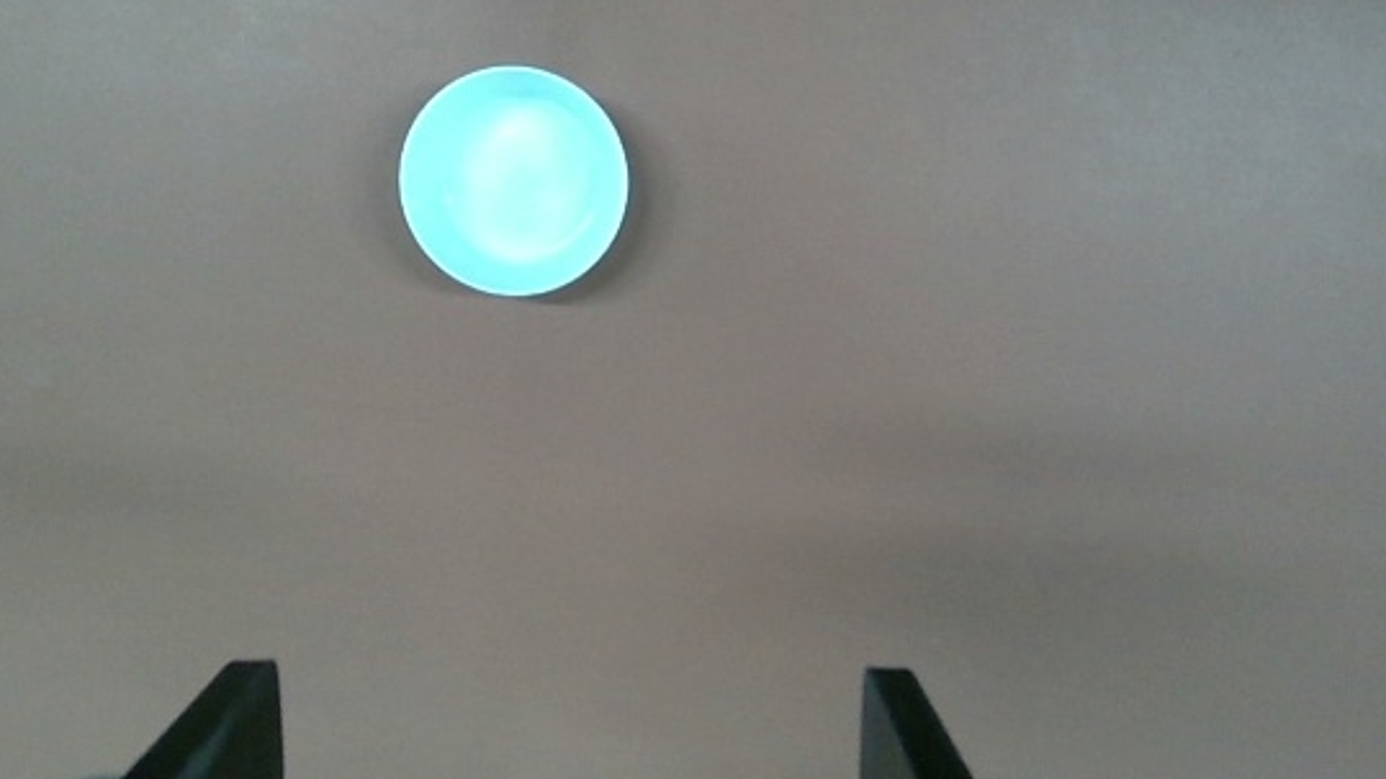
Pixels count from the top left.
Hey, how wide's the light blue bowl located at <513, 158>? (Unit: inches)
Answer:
Probably around 4.8 in.
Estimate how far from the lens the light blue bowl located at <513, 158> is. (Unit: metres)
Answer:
The camera is 0.556 m from the light blue bowl located at <513, 158>.
